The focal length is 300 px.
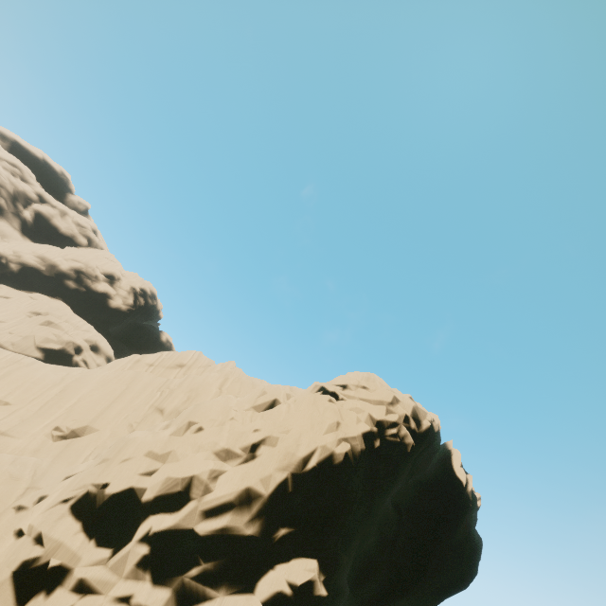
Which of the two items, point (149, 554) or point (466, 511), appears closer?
point (149, 554)

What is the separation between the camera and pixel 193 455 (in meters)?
13.3

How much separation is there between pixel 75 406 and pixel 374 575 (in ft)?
71.4

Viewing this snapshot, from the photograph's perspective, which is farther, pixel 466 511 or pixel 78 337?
pixel 78 337

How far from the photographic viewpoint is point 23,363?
24.1 metres

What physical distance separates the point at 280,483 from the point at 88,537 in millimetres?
7659

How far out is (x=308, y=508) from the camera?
12.0 m

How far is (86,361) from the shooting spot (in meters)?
63.2

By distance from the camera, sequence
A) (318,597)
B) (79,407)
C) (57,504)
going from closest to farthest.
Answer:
(318,597) < (57,504) < (79,407)

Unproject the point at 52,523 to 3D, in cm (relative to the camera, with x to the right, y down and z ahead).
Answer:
(-960, 844, 1162)

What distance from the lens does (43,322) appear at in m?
60.9

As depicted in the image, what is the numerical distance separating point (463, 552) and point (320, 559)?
10.0 metres

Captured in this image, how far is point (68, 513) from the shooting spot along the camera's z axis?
12062 mm

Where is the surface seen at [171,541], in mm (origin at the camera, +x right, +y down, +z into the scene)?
(-4900, 8897, 11320)

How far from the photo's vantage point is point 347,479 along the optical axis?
12.7m

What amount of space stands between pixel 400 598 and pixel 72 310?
288 ft

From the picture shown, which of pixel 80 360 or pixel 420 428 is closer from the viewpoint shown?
pixel 420 428

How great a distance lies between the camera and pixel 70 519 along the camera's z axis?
11938 mm

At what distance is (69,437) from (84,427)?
0.94 m

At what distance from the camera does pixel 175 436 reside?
14.5 metres

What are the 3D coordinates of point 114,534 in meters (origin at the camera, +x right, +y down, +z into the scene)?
(-7.44, 9.12, 11.94)

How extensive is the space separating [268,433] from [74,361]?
2578 inches

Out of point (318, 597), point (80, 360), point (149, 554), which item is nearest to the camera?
point (318, 597)
